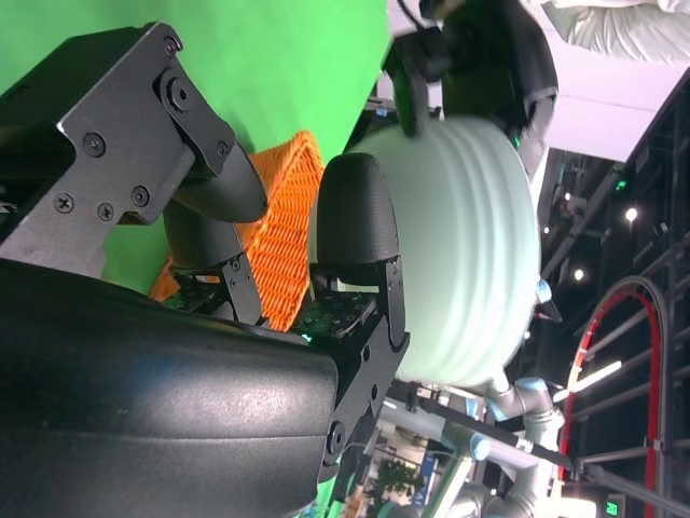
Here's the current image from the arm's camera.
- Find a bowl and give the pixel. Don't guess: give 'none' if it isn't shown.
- (475,248)
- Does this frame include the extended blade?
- no
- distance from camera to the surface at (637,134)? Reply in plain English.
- Roughly 255 centimetres from the viewpoint.
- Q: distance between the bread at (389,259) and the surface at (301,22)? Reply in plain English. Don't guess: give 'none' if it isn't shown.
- none
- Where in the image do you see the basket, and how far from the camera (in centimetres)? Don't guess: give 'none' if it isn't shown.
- (280,232), 58 centimetres
